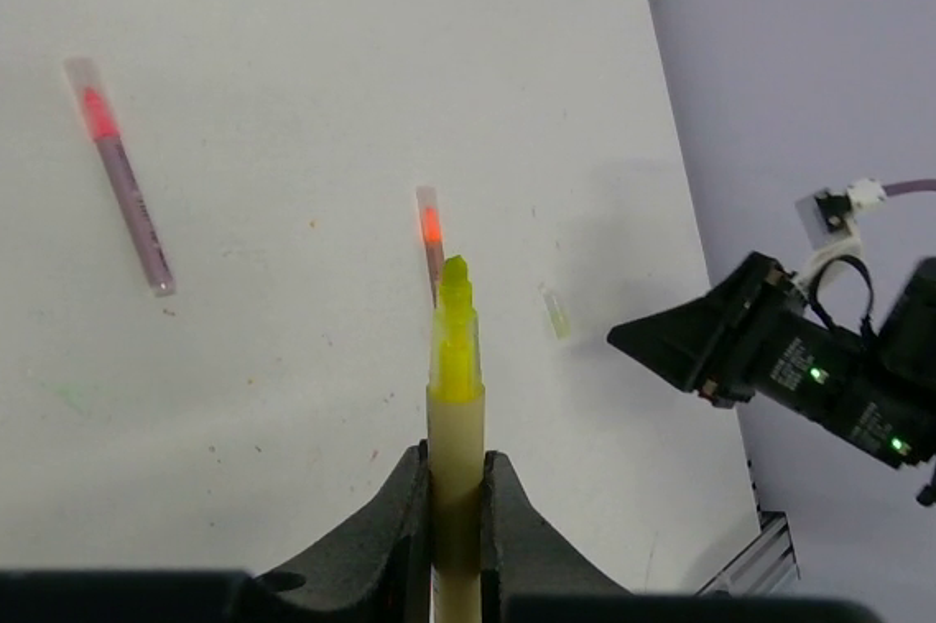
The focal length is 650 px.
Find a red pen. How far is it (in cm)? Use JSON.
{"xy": [81, 69], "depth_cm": 32.1}
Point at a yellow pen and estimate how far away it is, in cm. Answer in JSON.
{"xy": [453, 395], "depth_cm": 11.8}
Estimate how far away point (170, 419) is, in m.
0.333
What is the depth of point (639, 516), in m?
0.612
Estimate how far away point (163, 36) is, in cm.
35.1
